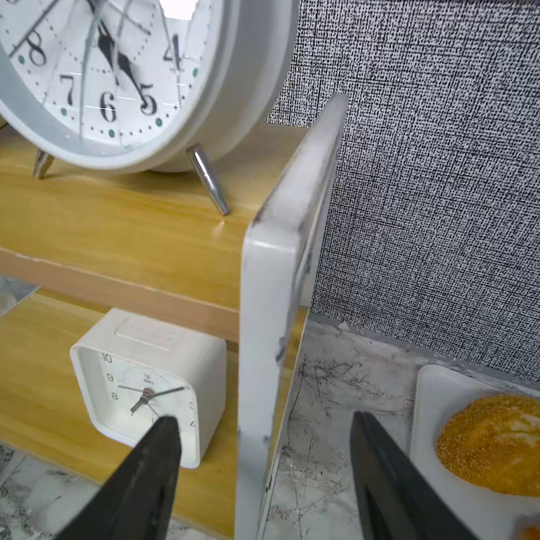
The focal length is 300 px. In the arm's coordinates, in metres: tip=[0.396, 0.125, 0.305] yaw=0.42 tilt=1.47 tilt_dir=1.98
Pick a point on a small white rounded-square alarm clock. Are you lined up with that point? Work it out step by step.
Small white rounded-square alarm clock: at (148, 366)
Where the gripper would land if lowered vertically: (267, 434)
Error right in the picture ≈ -0.063 m
Error up in the picture ≈ 0.057 m
Picture right, in the arm's axes = (cos(yaw), sin(yaw)) = (cos(0.42), sin(0.42)) = (0.913, 0.408)
Picture up, in the arm's axes = (-sin(yaw), cos(yaw)) = (-0.408, 0.913)
Move = error right × picture right + error up × picture up = -0.063 × (0.913, 0.408) + 0.057 × (-0.408, 0.913) = (-0.081, 0.026) m
Goal = tip + move = (0.396, 0.125) + (-0.081, 0.026) = (0.315, 0.151) m
Distance to move = √((-0.081)² + 0.026²) = 0.085 m
Lined up (within 0.02 m)? 0.085 ≥ 0.02, so no
